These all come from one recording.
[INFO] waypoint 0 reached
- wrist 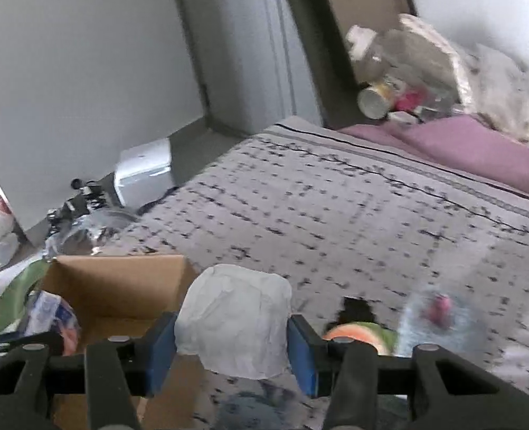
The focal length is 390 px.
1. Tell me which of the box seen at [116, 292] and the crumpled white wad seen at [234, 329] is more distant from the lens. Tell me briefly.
My answer is the box.
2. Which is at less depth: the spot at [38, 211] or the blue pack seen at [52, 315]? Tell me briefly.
Pretty sure it's the blue pack seen at [52, 315].
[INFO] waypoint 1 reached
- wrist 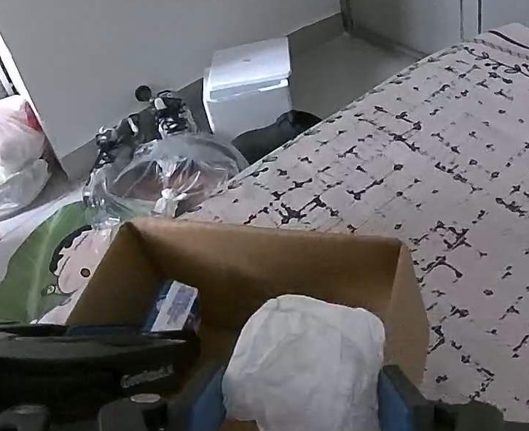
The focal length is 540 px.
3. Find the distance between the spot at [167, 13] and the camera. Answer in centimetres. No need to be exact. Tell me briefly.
That's 127 centimeters.
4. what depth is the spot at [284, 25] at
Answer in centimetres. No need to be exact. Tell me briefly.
The spot at [284, 25] sits about 148 centimeters away.
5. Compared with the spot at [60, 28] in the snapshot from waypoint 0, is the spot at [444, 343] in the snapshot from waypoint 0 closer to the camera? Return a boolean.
True
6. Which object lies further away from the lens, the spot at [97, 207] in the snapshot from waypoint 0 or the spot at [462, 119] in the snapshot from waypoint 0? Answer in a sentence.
The spot at [97, 207] in the snapshot from waypoint 0 is further away.
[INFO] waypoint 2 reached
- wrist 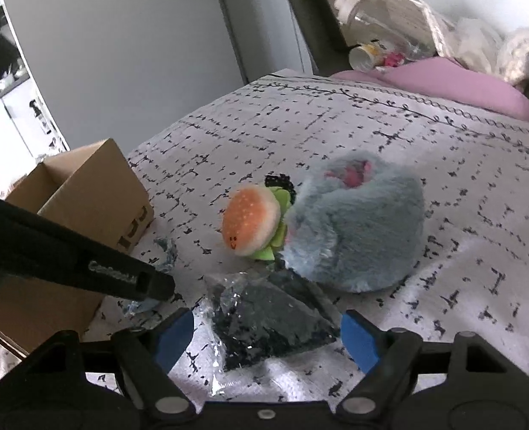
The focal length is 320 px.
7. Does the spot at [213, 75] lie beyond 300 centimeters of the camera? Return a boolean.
False
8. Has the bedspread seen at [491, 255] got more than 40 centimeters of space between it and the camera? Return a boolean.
False
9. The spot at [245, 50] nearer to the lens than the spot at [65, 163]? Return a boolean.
False
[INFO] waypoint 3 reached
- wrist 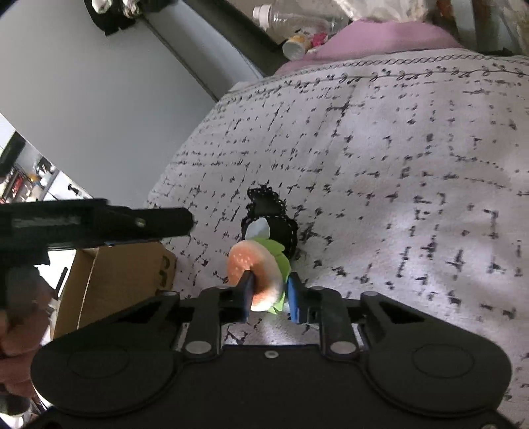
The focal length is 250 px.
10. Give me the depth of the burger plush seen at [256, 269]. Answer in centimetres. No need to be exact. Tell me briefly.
Roughly 14 centimeters from the viewpoint.
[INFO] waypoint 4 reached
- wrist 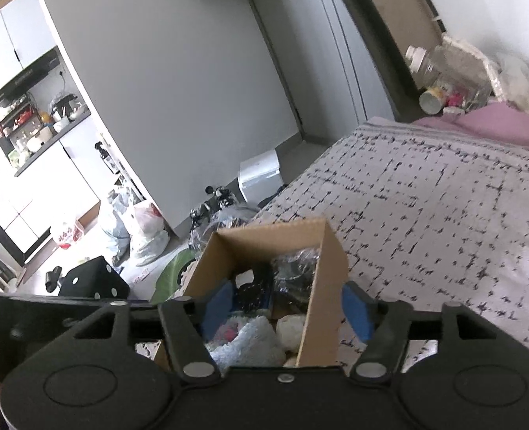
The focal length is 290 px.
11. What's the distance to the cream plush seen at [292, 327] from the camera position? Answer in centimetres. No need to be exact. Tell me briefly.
Approximately 30 centimeters.
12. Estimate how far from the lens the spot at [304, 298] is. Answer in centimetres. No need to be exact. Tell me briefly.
31 centimeters from the camera.
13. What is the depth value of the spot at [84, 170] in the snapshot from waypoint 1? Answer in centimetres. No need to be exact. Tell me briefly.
Around 134 centimeters.
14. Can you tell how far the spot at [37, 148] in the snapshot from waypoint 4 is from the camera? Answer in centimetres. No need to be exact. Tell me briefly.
180 centimeters or so.
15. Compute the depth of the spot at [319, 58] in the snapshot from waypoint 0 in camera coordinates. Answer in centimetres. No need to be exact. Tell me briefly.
Estimated at 68 centimeters.
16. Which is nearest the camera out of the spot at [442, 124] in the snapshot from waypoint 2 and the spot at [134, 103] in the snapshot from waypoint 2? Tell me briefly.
It's the spot at [442, 124] in the snapshot from waypoint 2.
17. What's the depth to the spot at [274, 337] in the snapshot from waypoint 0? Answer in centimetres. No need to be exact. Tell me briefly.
13 centimeters or so.
